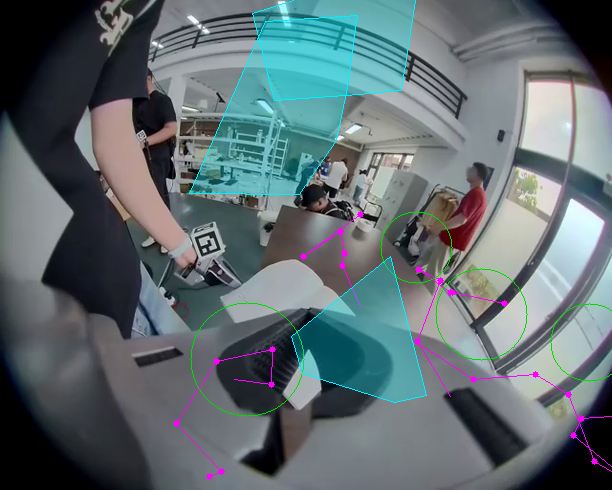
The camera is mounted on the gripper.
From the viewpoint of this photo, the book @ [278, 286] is 397 millimetres away.
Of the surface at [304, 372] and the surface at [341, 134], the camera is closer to the surface at [304, 372].
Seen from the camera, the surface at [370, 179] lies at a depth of 5701 millimetres.
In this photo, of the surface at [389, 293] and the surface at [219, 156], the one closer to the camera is the surface at [389, 293].
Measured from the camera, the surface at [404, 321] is 415 millimetres away.
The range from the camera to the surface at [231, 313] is 300 millimetres.
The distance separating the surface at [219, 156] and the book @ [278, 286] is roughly 3035 millimetres.
